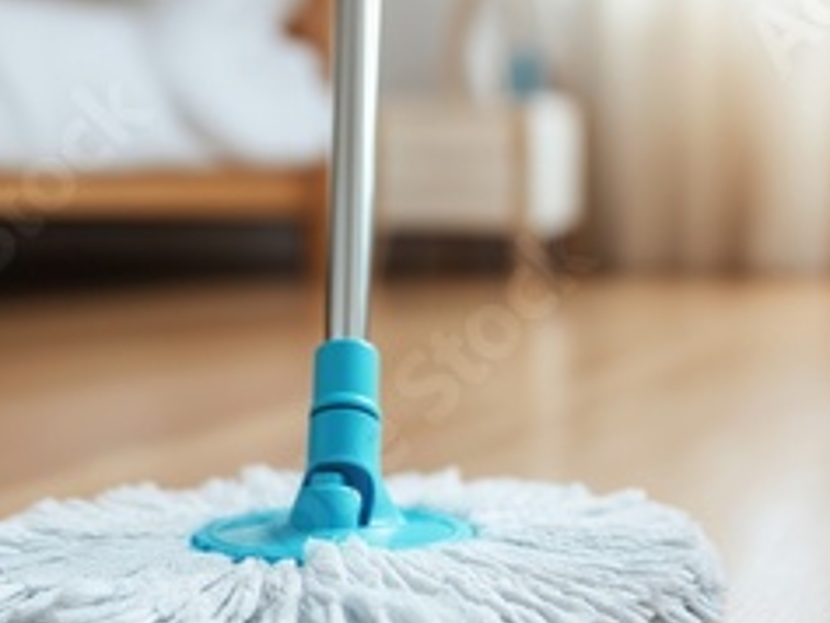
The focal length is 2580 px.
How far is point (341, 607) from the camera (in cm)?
103.3
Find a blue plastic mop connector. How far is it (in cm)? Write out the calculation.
Pixel: (337, 477)
Opposite edges: (295, 558), (376, 351)
Apparent size = √((376 − 295)² + (558 − 351)²) = 222 px
True size ≈ 9.3 cm
Distance from the camera = focal length × true size ÷ apparent size = 2580 × 9.3 ÷ 222 = 108.1 cm
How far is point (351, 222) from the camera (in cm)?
109.5
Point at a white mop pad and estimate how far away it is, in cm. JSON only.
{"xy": [330, 603], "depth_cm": 103.5}
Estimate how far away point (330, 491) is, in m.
1.085
